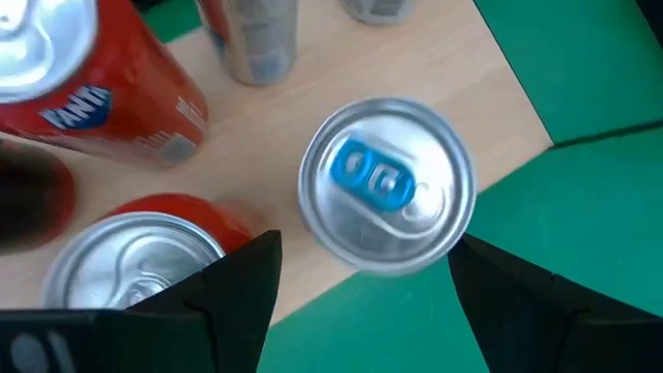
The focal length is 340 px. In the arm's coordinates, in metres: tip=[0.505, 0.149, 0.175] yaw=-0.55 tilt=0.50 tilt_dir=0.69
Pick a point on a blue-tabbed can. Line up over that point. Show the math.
Blue-tabbed can: pixel (386, 185)
Where the gripper would land: (365, 245)
Error right in the picture: about 0.003 m
Error up in the picture: about 0.018 m
Picture right, in the arm's axes = (cos(yaw), sin(yaw)) = (cos(-0.55), sin(-0.55)) = (0.853, -0.523)
Picture up, in the arm's axes = (-sin(yaw), cos(yaw)) = (0.523, 0.853)
Move = error right * picture right + error up * picture up = 0.003 * (0.853, -0.523) + 0.018 * (0.523, 0.853) = (0.012, 0.014) m
Goal = tip + move = (0.505, 0.149) + (0.012, 0.014) = (0.517, 0.163) m
Distance to move = sqrt(0.012^2 + 0.014^2) = 0.018 m
Already lined up (within 0.02 m)? 0.018 < 0.02, so yes
